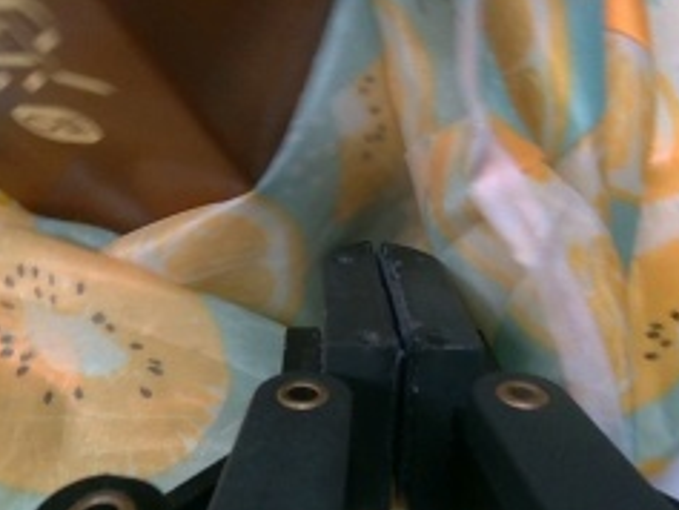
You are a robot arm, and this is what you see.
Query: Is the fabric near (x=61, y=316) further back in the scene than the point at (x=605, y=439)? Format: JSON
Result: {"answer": true}
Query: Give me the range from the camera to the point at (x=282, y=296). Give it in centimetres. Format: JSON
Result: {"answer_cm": 9.9}
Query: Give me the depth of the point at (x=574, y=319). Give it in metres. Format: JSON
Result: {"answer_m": 0.080}
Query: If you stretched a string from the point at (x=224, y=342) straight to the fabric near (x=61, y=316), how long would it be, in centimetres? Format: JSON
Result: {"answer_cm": 2.5}
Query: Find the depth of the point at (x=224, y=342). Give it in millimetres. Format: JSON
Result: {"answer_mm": 94}
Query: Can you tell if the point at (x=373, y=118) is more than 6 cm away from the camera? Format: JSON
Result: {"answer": true}
